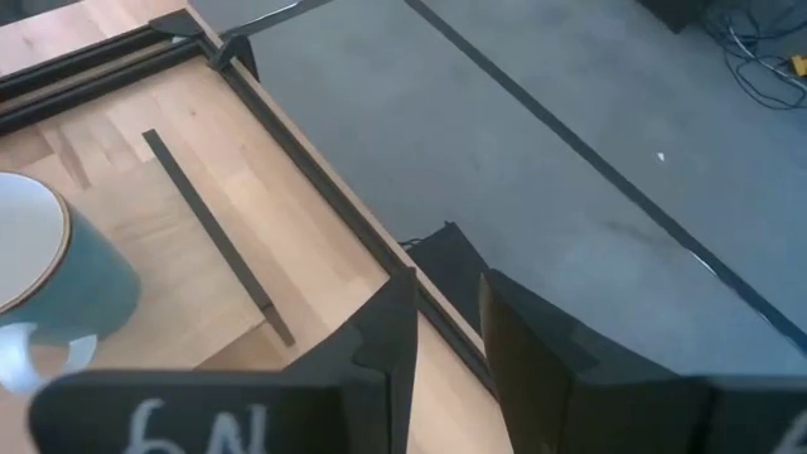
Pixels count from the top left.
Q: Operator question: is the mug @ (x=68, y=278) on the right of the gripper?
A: No
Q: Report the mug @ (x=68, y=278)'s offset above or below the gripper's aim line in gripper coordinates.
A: Shift 5.6 cm down.
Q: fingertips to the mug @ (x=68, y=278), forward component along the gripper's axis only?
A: 11.8 cm more.
